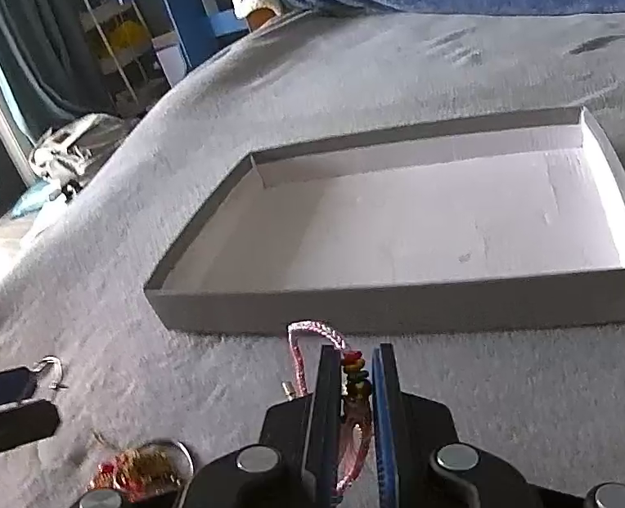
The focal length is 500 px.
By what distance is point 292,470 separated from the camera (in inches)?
3.18

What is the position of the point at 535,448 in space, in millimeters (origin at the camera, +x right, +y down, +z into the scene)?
(92, 83, 186)

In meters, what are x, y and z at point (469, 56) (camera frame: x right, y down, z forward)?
(0.202, -0.259, 0.599)

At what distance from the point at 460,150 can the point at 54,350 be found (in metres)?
0.360

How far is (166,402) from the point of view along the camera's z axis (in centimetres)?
27.8

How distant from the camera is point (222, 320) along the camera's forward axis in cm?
29.8

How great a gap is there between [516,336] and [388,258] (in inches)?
4.15

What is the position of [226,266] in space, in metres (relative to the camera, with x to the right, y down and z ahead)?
(-0.064, 0.009, 0.370)

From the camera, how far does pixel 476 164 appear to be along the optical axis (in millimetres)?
373

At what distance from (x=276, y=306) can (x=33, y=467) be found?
0.189m

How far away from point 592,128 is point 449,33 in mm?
485

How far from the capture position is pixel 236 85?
73.9cm

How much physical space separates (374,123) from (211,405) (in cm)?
34.3

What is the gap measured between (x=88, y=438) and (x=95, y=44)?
2.165 metres

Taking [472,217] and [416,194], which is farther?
[416,194]

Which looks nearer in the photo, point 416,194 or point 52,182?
point 416,194

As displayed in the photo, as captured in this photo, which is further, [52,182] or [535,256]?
[52,182]

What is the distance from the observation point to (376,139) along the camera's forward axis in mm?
402

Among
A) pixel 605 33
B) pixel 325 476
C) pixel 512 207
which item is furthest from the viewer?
pixel 605 33

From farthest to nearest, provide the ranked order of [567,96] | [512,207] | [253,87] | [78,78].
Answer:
1. [78,78]
2. [253,87]
3. [567,96]
4. [512,207]

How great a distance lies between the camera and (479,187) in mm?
349

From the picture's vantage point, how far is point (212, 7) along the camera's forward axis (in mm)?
1954

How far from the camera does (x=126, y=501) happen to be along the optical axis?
0.070m
